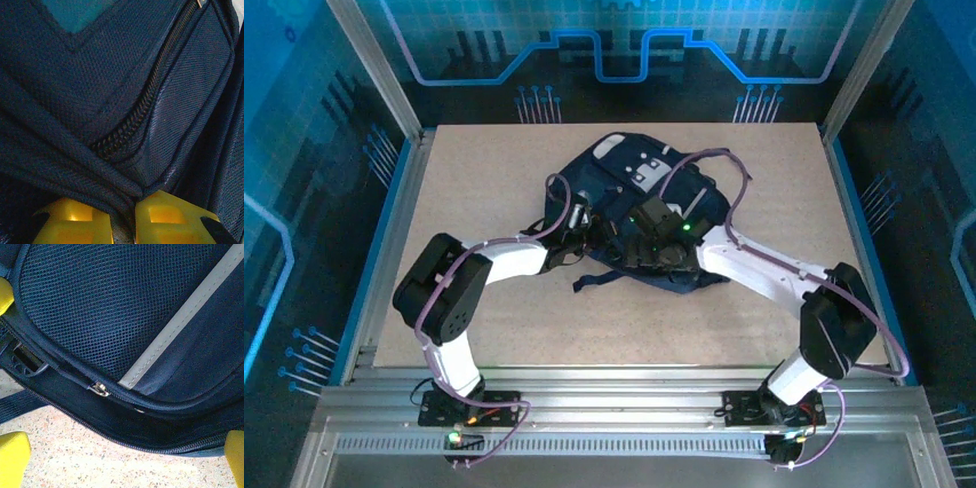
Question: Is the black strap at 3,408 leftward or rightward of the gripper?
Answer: I'd say left.

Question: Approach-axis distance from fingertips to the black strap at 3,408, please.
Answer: Roughly 4.3in ahead of the tips.

